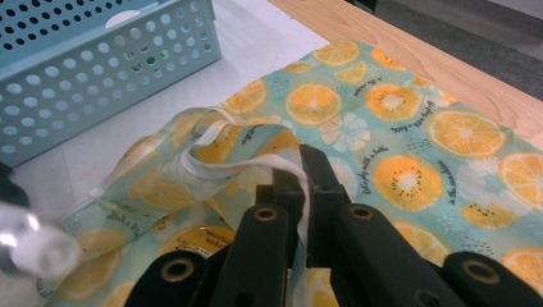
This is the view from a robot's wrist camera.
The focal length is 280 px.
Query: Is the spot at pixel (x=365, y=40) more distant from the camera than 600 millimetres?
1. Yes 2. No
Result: 2
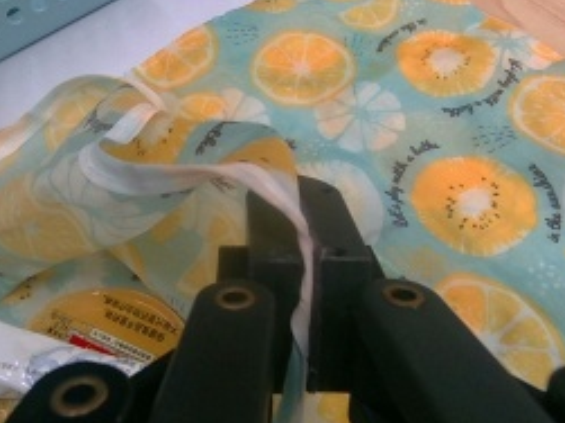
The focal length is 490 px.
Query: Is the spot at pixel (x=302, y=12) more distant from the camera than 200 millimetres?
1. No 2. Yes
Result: 2
